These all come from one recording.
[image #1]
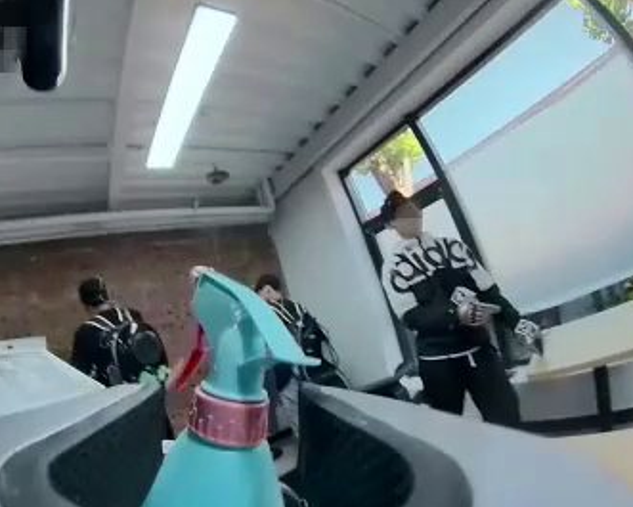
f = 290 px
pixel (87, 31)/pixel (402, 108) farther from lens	pixel (402, 108)
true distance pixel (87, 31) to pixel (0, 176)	1.50 meters
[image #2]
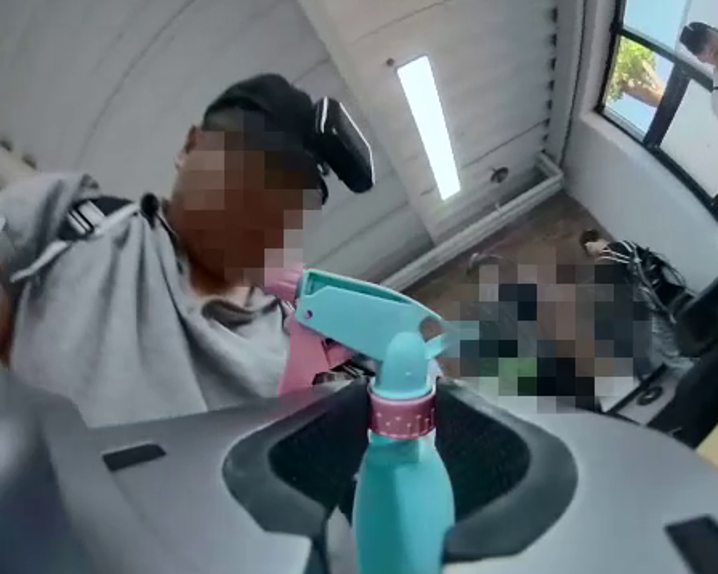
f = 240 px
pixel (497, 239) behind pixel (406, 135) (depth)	0.99 meters
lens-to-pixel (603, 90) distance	1.10 meters
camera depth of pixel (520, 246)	2.50 meters
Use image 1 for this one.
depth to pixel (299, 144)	2.88 meters
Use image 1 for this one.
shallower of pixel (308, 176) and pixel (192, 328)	pixel (192, 328)
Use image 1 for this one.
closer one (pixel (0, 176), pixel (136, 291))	pixel (0, 176)
